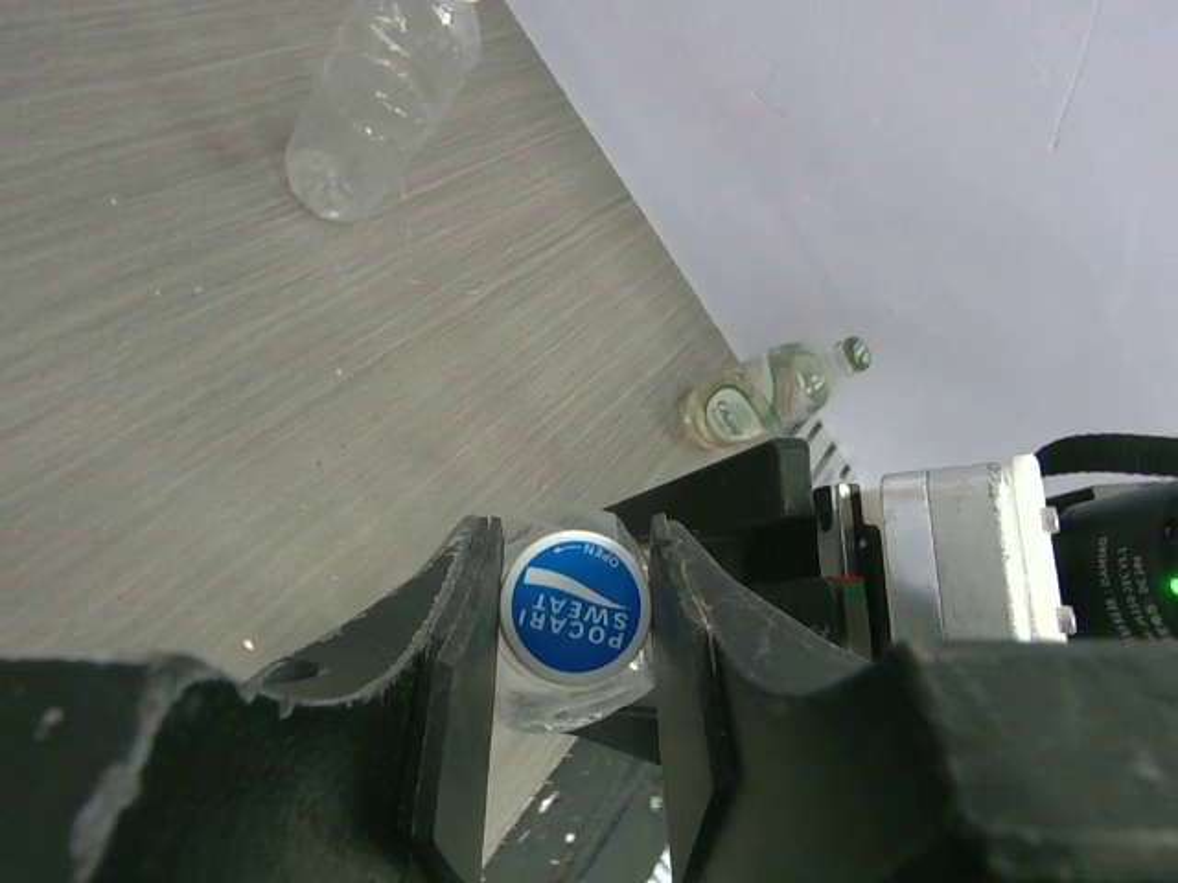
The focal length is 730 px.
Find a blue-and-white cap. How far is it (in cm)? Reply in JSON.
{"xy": [575, 598], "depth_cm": 11.3}
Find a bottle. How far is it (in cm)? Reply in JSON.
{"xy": [402, 56], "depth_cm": 37.9}
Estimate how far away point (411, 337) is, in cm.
50.0
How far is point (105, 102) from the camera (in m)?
0.418
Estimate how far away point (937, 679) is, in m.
0.033
